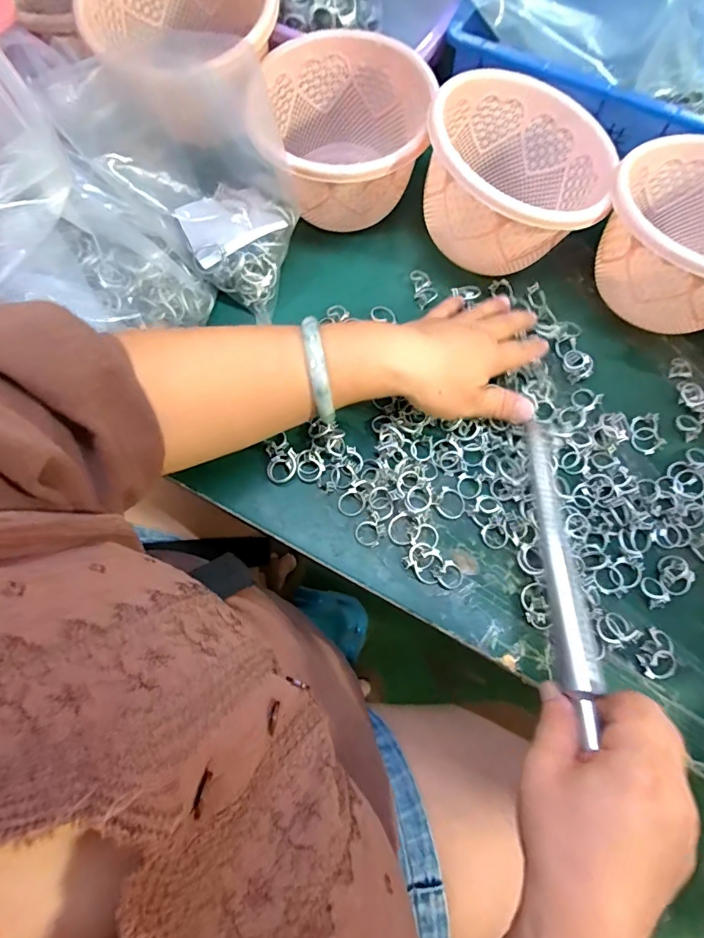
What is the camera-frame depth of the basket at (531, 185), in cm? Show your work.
Edge pixels: (501, 69), (501, 276)
Physical size across the view ≈ 16.5 cm
Size in the image = 276 - 69 = 207 px
Focal length ≈ 460 px
Distance from the camera = focal length * physical size / size in the image = 460 * 16.5 / 207 = 36.7 cm
